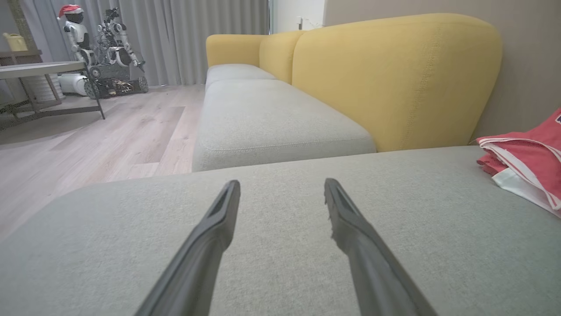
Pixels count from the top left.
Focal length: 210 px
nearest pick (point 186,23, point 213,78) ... Point 213,78
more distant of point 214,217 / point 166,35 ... Point 166,35
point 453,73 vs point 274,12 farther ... Point 274,12
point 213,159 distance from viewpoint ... 0.56 meters
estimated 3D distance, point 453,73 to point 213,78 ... 1.53 meters
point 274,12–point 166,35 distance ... 1.57 meters
